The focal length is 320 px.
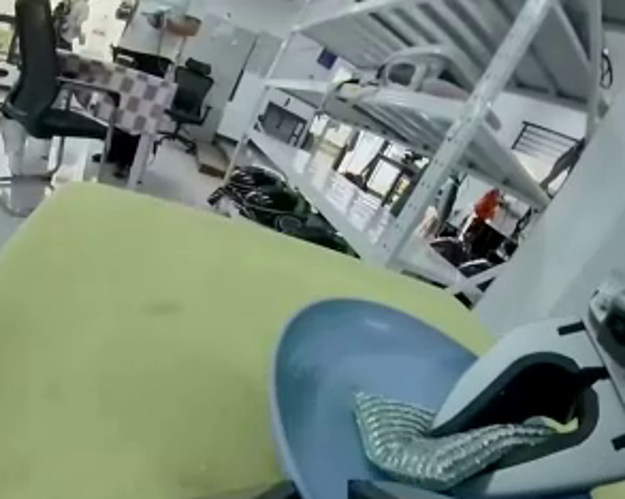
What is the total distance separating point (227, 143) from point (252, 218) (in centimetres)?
339.7

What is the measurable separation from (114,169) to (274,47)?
3633 mm

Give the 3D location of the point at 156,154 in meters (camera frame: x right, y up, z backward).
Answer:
(-1.662, 1.079, -3.375)

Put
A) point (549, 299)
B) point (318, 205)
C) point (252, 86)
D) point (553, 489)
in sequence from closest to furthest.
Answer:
point (553, 489), point (549, 299), point (318, 205), point (252, 86)

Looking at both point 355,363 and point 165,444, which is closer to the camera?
point 165,444

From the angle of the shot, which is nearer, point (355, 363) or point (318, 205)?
point (355, 363)

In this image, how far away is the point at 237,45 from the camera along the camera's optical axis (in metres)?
4.642

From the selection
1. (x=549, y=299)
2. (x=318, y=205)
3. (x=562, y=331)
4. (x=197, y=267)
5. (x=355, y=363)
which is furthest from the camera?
(x=318, y=205)

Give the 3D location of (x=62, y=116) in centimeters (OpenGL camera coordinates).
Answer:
(-128.0, 76.2, -146.1)

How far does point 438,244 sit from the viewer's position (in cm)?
160.8

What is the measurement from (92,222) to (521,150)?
823.4 cm

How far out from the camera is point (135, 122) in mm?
1743

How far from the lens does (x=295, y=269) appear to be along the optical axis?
1.127 feet

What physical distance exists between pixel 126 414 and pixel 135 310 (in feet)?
0.247

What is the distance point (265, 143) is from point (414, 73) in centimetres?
119.9

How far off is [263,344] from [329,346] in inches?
1.79

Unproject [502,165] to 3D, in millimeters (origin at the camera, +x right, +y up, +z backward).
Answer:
(595, 290, -963)

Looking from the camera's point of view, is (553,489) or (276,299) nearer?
(553,489)

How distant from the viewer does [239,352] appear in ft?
0.628

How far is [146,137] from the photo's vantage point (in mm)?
1816

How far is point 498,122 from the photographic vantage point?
2.605 feet

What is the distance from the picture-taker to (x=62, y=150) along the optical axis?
1.742m

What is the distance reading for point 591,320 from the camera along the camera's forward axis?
0.460ft
